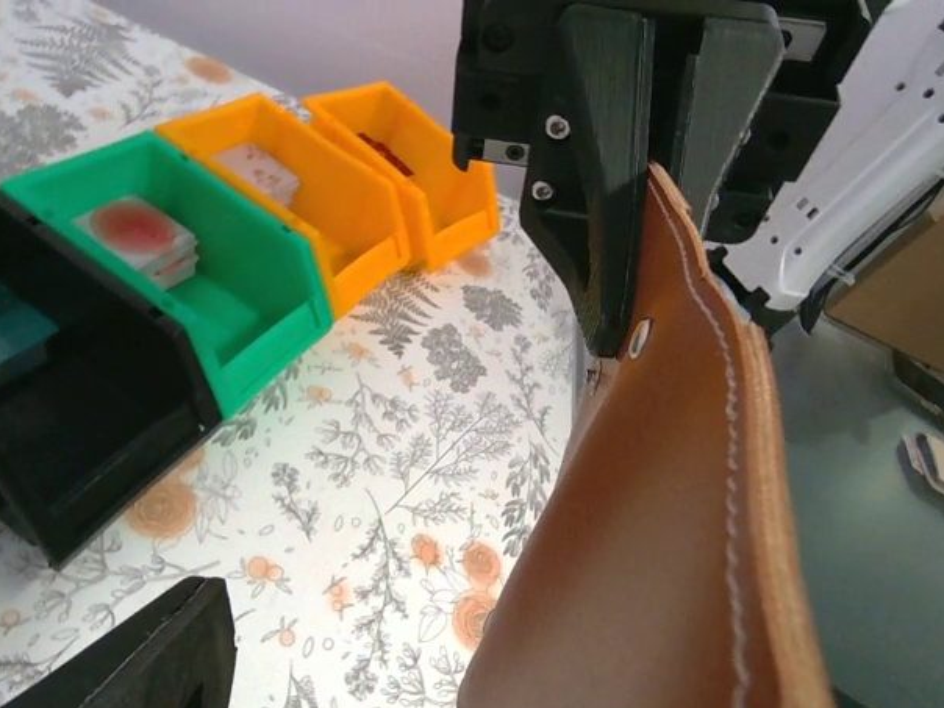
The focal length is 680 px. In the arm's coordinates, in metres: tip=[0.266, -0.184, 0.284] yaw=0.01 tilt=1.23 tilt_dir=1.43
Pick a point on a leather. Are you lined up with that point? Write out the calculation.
Leather: at (630, 582)
Going straight down, the gripper lands: below the image
Offset right in the image ≈ 0.015 m
Offset up in the image ≈ -0.003 m
Image right, in the arm's axes = (cos(yaw), sin(yaw)) = (cos(0.01), sin(0.01)) = (1.000, 0.010)
Image up, in the arm's axes = (-sin(yaw), cos(yaw)) = (-0.010, 1.000)
Move = offset right · image right + offset up · image up = 0.015 · (1.000, 0.010) + (-0.003) · (-0.010, 1.000) = (0.015, -0.003) m
Goal = tip + move = (0.266, -0.184) + (0.015, -0.003) = (0.281, -0.187) m
Length of the move = √(0.015² + (-0.003)²) = 0.015 m
Lined up (within 0.02 m)? 0.015 < 0.02, so yes
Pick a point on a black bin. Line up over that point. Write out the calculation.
Black bin: at (64, 410)
Going straight down, the gripper lands: below the image
Offset right in the image ≈ -0.125 m
Offset up in the image ≈ 0.215 m
Image right, in the arm's axes = (cos(yaw), sin(yaw)) = (cos(0.01), sin(0.01)) = (1.000, 0.010)
Image up, in the arm's axes = (-sin(yaw), cos(yaw)) = (-0.010, 1.000)
Move = offset right · image right + offset up · image up = -0.125 · (1.000, 0.010) + 0.215 · (-0.010, 1.000) = (-0.127, 0.214) m
Goal = tip + move = (0.266, -0.184) + (-0.127, 0.214) = (0.139, 0.030) m
Length of the move = √((-0.127)² + 0.214²) = 0.249 m
Lined up before moving (within 0.02 m)? 0.249 ≥ 0.02, so no
